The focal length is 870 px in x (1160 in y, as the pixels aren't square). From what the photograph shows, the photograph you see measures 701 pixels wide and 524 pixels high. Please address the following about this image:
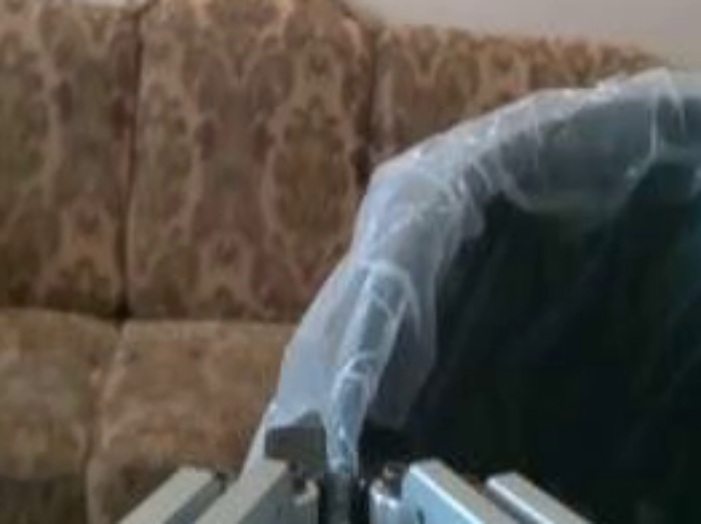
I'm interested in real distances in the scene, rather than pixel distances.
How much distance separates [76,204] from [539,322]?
66.53 inches

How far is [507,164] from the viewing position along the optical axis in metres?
0.236

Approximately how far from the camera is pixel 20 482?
4.182 feet

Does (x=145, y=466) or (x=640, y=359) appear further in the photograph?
(x=145, y=466)

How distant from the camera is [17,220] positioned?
1.784 m

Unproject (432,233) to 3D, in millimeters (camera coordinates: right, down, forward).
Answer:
(20, -6, 224)

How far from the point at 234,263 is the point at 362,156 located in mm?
333

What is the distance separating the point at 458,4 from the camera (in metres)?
2.234

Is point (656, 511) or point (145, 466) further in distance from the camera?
point (145, 466)

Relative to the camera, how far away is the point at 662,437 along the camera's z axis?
0.903 feet

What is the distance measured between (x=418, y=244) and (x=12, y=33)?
177.4cm

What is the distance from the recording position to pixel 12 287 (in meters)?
1.782

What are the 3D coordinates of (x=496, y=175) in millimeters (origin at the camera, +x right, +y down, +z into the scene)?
(38, -18, 235)

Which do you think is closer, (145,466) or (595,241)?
(595,241)

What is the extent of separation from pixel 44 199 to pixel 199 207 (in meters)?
0.328

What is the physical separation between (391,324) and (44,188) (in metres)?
1.720

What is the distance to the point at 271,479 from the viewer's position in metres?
0.181

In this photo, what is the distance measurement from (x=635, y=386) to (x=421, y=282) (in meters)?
0.087

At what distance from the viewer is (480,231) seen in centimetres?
23.4

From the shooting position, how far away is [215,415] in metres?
1.404

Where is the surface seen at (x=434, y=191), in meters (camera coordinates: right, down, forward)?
(0.021, -0.014, 0.229)
